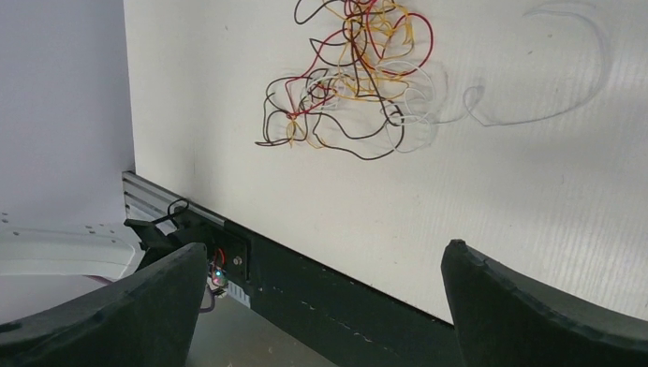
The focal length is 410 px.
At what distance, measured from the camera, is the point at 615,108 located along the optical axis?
0.934ft

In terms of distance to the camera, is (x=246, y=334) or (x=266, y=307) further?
(x=246, y=334)

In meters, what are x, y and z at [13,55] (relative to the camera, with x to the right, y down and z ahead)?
(-0.502, -0.206, 0.657)

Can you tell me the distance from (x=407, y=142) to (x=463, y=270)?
0.282 m

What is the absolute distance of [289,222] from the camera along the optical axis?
1.737 feet

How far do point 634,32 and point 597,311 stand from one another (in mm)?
275

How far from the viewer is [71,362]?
69mm

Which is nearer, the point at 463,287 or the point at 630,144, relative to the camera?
the point at 463,287

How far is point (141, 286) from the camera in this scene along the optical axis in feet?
0.317

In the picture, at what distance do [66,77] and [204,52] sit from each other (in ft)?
1.041

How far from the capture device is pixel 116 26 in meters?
0.753

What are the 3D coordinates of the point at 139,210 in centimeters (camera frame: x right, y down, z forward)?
(-37.6, 5.4, 82.2)

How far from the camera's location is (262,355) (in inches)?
24.84

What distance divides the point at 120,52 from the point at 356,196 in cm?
59.1

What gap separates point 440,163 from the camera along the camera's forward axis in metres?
0.378

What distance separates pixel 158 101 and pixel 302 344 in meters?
0.464

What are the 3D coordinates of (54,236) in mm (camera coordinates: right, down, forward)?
(-319, 63, 473)

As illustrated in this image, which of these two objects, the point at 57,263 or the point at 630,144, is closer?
the point at 630,144

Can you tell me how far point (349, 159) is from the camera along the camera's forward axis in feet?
1.464

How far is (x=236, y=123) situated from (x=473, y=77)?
33.1 centimetres

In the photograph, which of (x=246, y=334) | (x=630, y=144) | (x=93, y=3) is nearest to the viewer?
(x=630, y=144)

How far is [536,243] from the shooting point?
0.334 m

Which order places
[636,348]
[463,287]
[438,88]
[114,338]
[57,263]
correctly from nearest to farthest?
[636,348], [114,338], [463,287], [438,88], [57,263]
